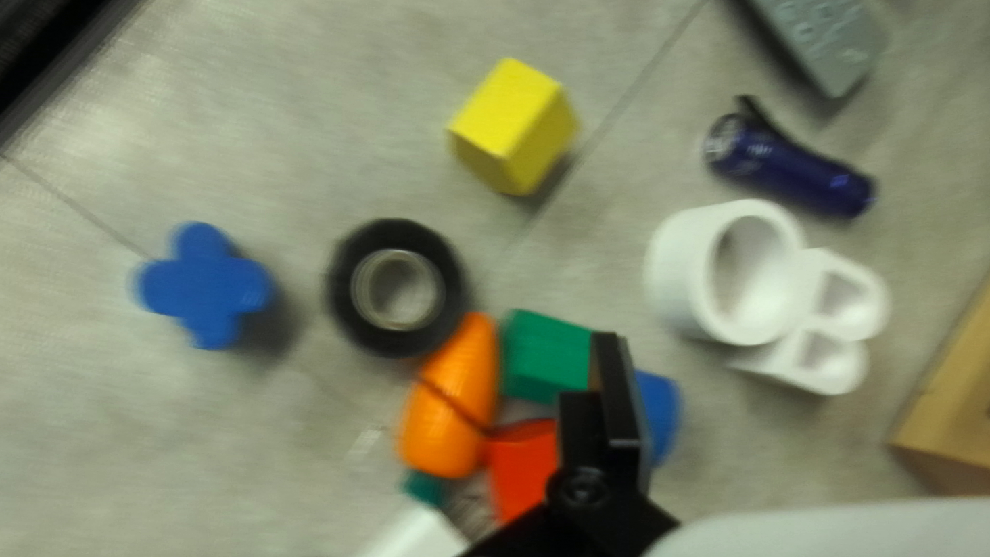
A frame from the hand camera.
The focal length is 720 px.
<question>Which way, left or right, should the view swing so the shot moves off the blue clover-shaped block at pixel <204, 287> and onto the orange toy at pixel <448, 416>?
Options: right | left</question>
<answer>right</answer>
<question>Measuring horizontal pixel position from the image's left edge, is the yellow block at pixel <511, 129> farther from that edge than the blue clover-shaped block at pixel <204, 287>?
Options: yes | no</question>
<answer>yes</answer>
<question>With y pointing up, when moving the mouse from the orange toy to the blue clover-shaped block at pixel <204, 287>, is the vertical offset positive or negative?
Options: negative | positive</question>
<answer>positive</answer>
